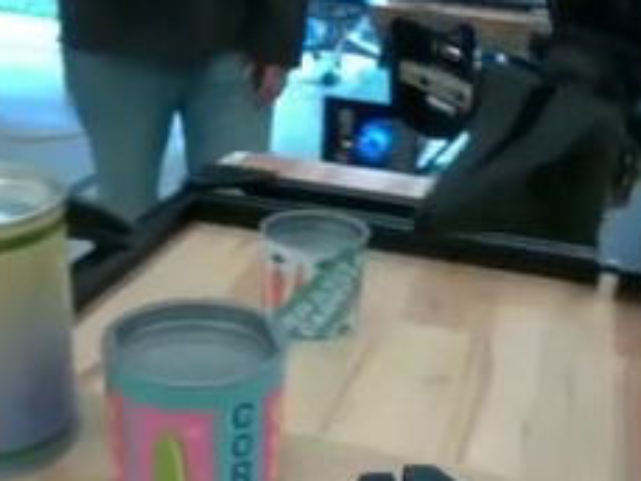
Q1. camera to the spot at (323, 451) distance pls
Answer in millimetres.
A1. 352

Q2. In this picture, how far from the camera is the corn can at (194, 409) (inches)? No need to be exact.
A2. 11

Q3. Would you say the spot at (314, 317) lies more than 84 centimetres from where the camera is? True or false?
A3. False.

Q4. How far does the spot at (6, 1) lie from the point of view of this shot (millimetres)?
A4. 4271

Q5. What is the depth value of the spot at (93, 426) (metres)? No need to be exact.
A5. 0.36

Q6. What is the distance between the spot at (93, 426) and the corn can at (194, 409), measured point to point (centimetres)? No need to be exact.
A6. 9

